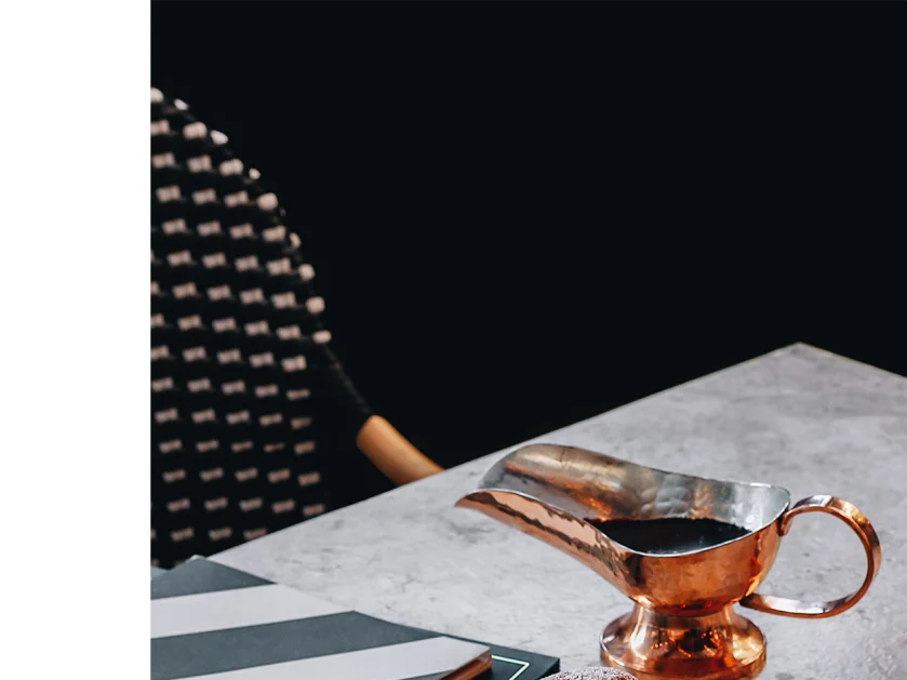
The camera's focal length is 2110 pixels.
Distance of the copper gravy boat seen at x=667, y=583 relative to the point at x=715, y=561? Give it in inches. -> roughly 1.0in
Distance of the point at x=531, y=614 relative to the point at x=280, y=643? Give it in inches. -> roughly 5.9in
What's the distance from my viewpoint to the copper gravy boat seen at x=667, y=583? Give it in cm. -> roughly 100.2cm
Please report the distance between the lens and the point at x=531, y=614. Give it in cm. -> roughly 112.2cm
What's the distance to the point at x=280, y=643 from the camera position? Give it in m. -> roughly 1.036m
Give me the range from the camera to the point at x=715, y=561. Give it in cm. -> roughly 99.5cm
